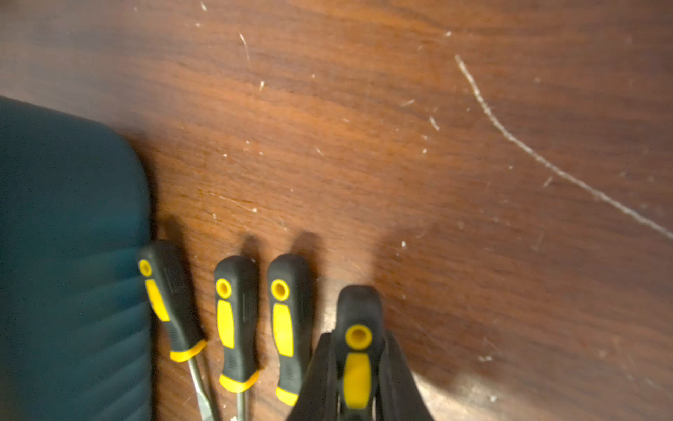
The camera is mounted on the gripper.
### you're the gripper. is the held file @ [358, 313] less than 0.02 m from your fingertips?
no

